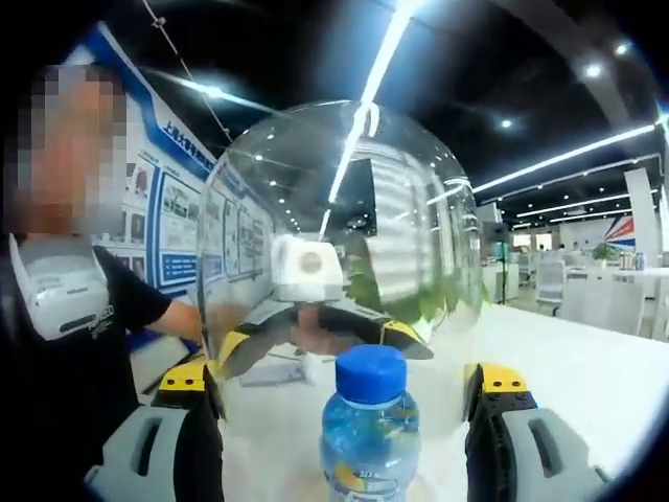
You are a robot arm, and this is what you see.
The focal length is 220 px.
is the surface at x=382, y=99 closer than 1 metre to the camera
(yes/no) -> no
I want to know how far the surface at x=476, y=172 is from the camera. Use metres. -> 3.36 metres
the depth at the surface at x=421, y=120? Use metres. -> 2.39 metres
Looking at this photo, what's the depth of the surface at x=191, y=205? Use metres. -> 2.10 metres
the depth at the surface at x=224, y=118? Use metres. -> 2.19 metres
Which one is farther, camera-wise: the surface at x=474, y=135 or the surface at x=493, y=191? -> the surface at x=493, y=191
